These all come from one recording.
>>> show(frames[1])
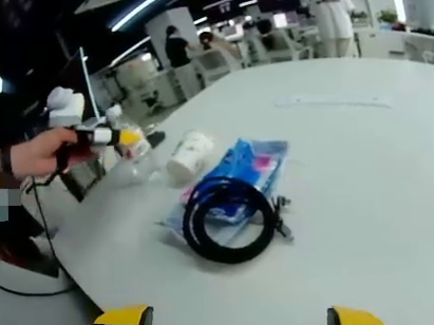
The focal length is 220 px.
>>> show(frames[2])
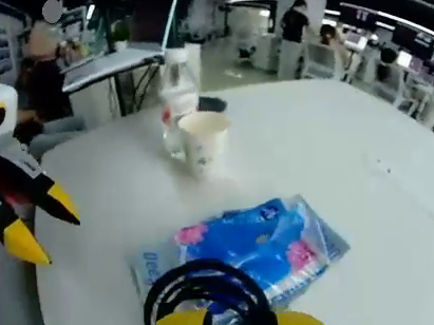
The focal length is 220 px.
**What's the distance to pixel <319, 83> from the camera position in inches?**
approximately 32.6 inches

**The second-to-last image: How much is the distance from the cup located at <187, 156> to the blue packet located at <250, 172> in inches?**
approximately 4.8 inches

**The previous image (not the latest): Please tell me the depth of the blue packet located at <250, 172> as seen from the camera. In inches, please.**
approximately 12.7 inches

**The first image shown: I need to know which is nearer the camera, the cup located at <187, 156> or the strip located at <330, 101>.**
the cup

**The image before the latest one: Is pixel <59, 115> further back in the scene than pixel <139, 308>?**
yes

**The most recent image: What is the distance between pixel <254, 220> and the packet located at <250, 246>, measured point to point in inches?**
approximately 1.7 inches

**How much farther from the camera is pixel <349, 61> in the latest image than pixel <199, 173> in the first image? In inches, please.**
75.9 inches

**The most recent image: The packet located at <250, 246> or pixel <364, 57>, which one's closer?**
the packet located at <250, 246>

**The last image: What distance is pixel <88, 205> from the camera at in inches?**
approximately 11.6 inches

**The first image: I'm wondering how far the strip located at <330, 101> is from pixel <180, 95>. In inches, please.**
approximately 151.2 inches

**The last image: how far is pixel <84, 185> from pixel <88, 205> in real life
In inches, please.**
approximately 2.2 inches

